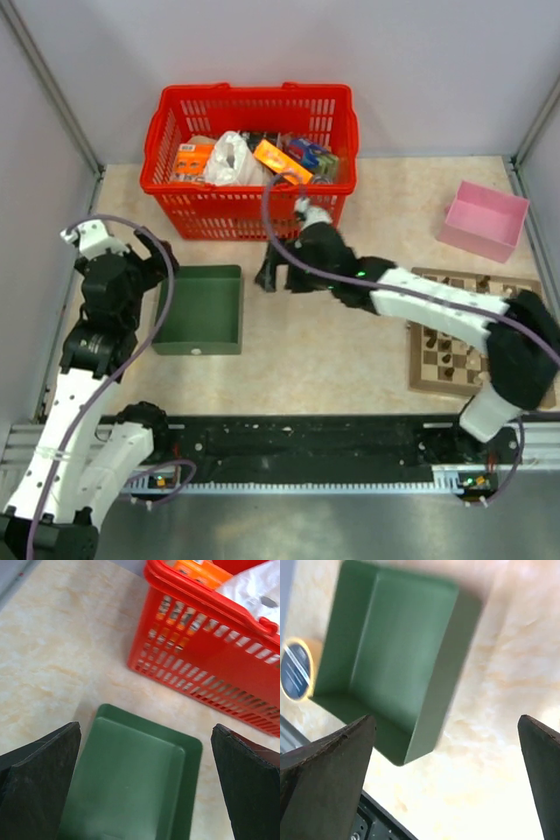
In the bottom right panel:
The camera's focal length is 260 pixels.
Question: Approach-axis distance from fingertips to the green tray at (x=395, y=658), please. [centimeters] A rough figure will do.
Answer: 17 cm.

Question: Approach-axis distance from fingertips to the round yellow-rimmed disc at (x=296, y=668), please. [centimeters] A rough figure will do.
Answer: 20 cm.

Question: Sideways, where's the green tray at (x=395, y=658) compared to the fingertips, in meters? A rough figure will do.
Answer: Left by 0.08 m.

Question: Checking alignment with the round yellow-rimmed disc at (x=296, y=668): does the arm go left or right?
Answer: Left.

